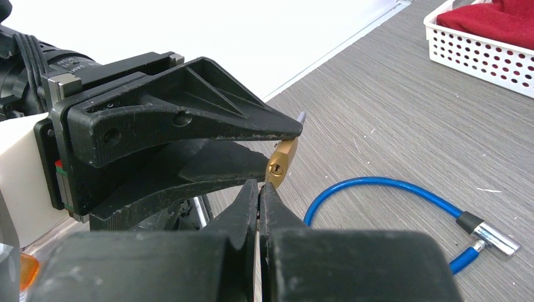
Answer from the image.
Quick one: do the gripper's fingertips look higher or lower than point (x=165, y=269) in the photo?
higher

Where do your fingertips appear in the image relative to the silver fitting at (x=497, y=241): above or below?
above

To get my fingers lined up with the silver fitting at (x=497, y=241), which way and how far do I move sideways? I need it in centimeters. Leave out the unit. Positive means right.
+26.7

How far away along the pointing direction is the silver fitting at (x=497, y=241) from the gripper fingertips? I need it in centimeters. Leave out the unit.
3.6

